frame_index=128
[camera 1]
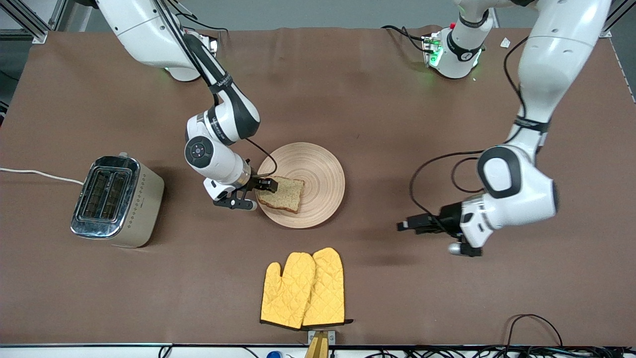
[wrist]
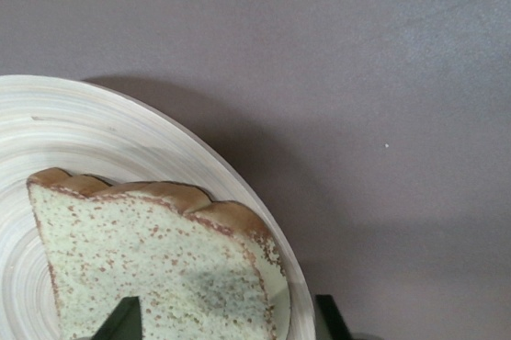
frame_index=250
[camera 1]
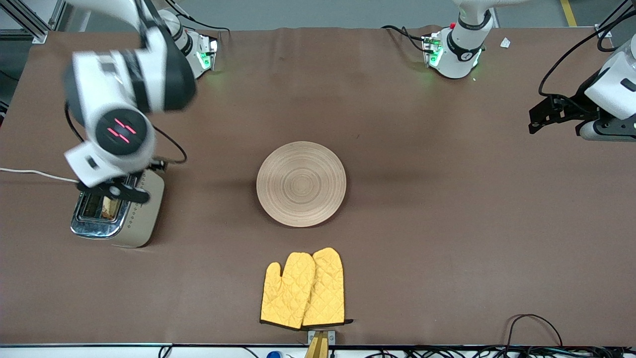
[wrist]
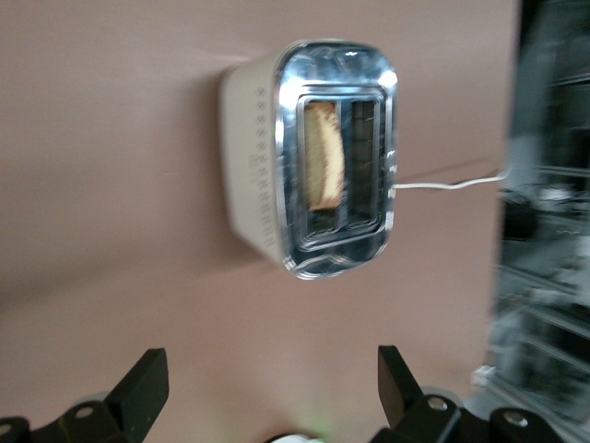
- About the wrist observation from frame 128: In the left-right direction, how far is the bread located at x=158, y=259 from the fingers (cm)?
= 3 to the left
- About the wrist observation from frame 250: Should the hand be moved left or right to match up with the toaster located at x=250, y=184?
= left
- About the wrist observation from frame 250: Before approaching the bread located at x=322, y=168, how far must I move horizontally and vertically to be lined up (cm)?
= 4 to the right and 9 up
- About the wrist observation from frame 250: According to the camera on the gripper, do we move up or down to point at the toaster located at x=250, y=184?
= up
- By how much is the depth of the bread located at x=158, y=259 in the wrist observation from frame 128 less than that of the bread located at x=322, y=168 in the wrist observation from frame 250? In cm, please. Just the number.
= 21
